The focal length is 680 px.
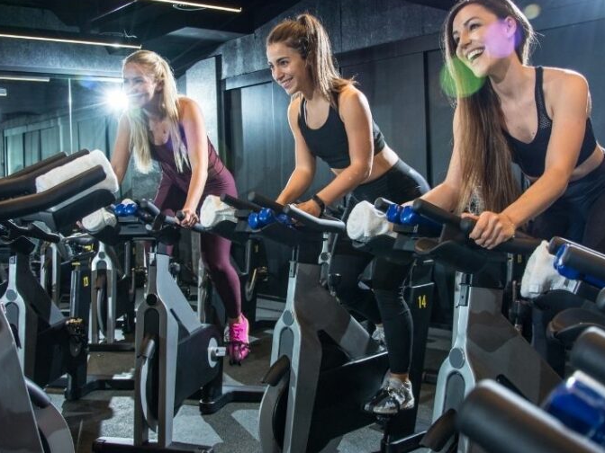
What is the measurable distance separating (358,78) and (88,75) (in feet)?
12.7

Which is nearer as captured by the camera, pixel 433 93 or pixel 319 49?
pixel 319 49

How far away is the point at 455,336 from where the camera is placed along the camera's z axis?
5.88 feet

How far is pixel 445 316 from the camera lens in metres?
5.86

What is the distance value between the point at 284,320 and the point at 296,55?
116 centimetres

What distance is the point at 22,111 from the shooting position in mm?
8836

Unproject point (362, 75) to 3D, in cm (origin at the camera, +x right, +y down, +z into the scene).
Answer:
(60, -151, 676)

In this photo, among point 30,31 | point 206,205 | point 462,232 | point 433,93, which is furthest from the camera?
point 30,31

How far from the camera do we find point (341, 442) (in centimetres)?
313

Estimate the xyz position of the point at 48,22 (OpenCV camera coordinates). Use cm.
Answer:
(-309, -249, 825)

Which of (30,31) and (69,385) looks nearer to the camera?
(69,385)

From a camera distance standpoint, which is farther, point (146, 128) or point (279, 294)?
point (279, 294)

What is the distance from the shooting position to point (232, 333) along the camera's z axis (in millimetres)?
3754

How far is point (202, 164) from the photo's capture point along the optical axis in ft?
11.8

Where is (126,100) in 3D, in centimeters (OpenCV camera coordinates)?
(-95, -68, 366)

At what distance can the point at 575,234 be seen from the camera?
2507 millimetres

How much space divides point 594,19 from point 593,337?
500 cm

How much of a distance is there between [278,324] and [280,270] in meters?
5.14

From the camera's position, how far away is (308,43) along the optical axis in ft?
9.66

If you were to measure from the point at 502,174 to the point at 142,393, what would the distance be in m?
1.77

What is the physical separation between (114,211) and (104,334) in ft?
8.55

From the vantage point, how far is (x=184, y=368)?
315cm

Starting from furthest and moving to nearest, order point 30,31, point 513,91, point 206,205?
1. point 30,31
2. point 206,205
3. point 513,91
